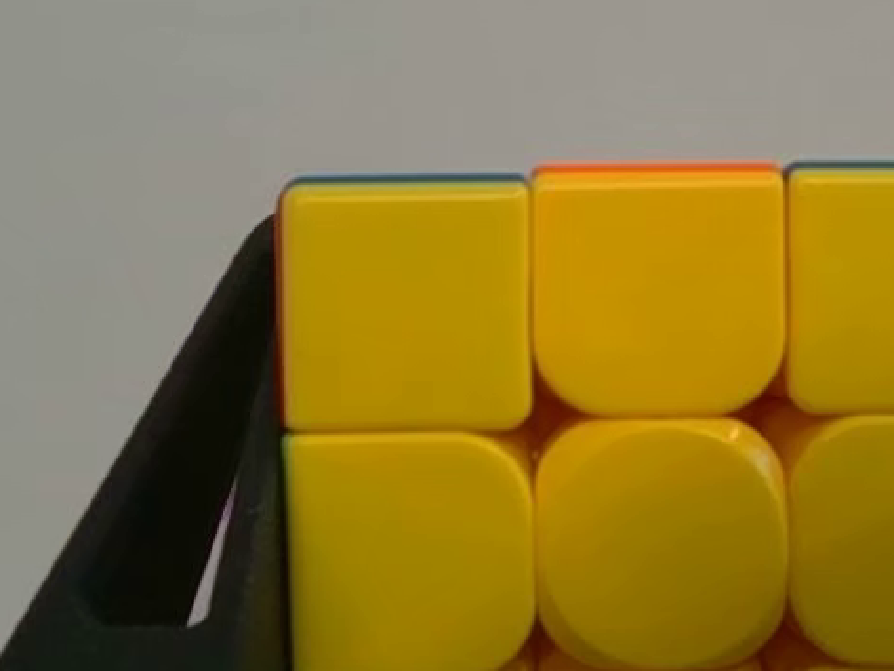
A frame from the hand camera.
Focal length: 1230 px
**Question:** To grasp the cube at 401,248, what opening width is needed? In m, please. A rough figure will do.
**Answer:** Around 0.02m, I'd say.

